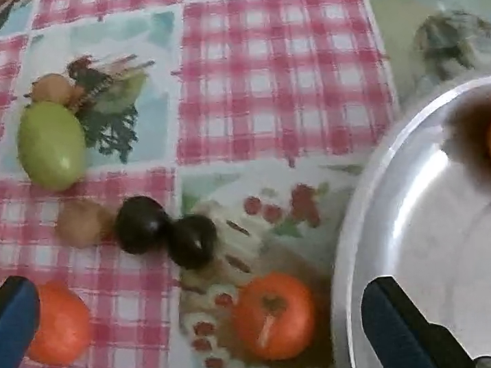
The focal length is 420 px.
Prompt: To put a marker next to the small dark fruit at (193, 233) on the side nearest the green fruit at (49, 137), should it go on the left or right of the small dark fruit at (193, 233) in the photo?
Response: Left

Prompt: Which one, the small dark fruit at (193, 233) or the green fruit at (49, 137), is not the leftmost of the two?
Response: The small dark fruit

Prompt: Discarding the one that sits lower in the picture, which of the green fruit at (49, 137) or the small dark fruit at (193, 233) is kept?
Response: The green fruit

